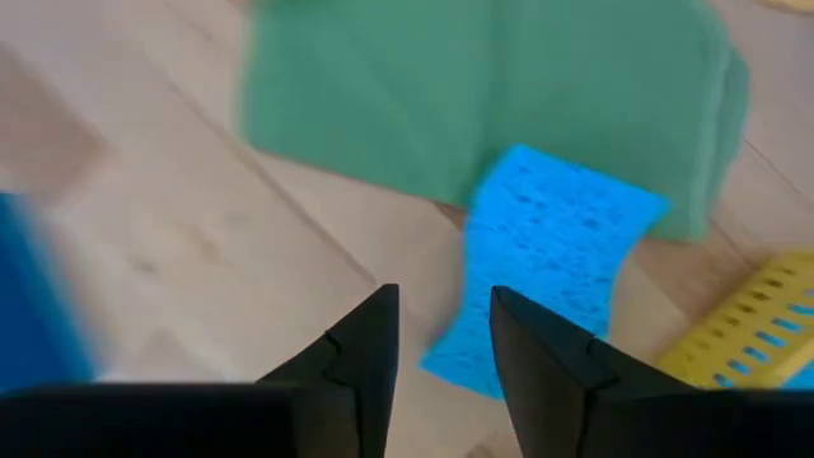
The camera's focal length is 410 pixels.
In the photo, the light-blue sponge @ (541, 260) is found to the right of the gripper.
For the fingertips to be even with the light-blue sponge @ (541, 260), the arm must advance 5.5 centimetres.
